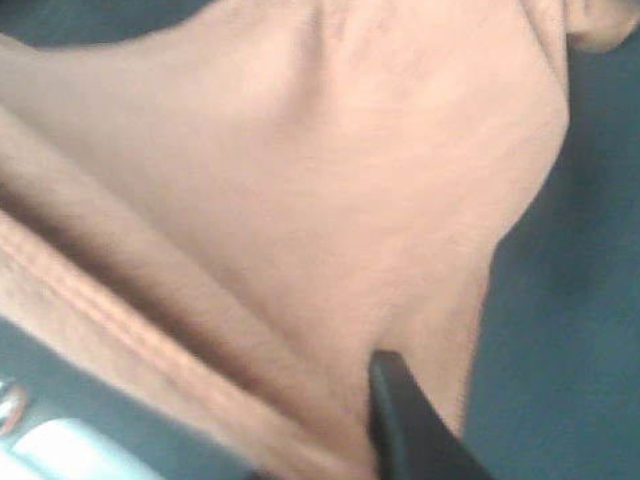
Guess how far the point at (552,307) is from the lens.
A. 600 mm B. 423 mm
B
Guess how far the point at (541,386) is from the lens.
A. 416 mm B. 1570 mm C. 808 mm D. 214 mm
A
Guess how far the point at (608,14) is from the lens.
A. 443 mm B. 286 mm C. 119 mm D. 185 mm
A
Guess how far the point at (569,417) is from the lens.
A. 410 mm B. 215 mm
A
